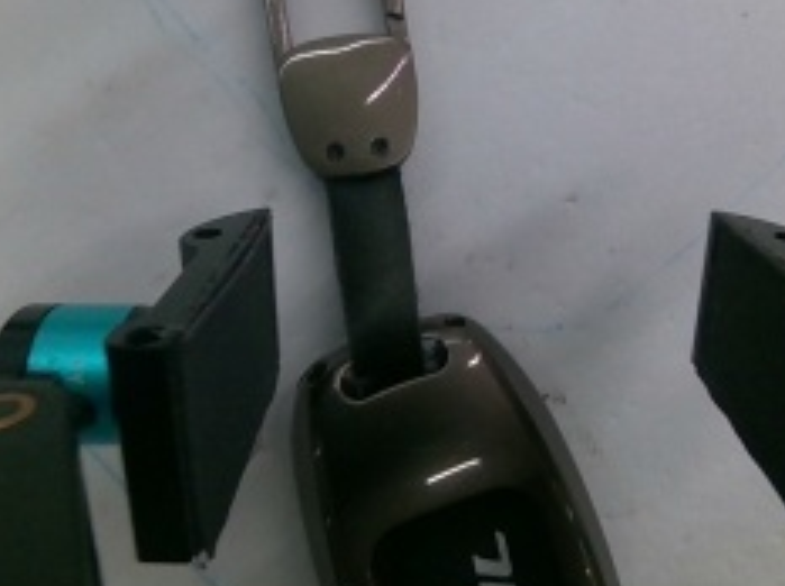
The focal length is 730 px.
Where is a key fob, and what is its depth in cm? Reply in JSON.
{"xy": [449, 516], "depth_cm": 9.7}
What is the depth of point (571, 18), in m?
0.12
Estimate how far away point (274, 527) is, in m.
0.11
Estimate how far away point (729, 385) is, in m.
0.09
